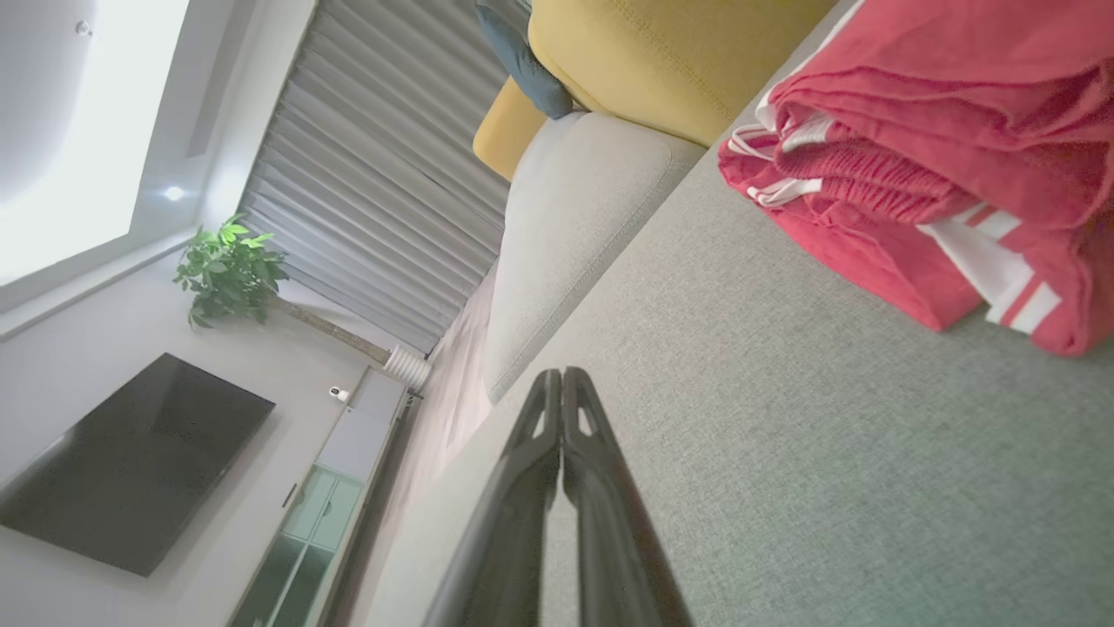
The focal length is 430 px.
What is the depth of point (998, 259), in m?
0.141
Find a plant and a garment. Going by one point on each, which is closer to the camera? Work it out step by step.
Plant: at (228, 271), depth ≈ 311.1 cm
Garment: at (939, 157), depth ≈ 13.0 cm
Comparison: 13.0 < 311.1
Answer: garment
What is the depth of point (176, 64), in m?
2.560
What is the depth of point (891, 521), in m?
0.145
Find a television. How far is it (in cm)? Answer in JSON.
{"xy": [130, 462], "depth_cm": 211.0}
